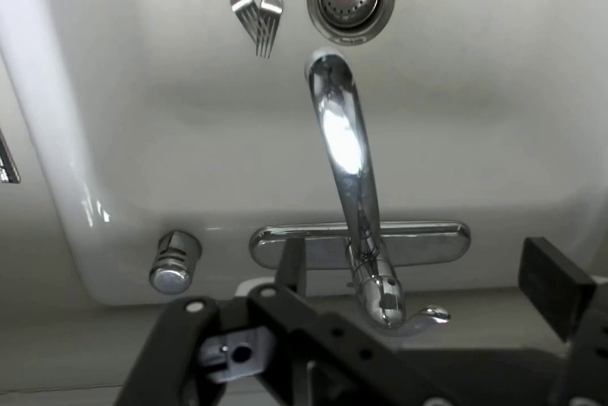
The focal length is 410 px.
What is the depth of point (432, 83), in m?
0.583
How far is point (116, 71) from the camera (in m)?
0.435
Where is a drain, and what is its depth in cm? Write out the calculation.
Position in the image: (348, 20)
Endpoints: (313, 22), (387, 22)
Span in the image = 387 - 313 = 74 px
Actual span ~ 9.7 cm
Depth = focal length * actual span / span in the image = 410 * 9.7 / 74 = 53.7 cm
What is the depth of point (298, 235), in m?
0.462
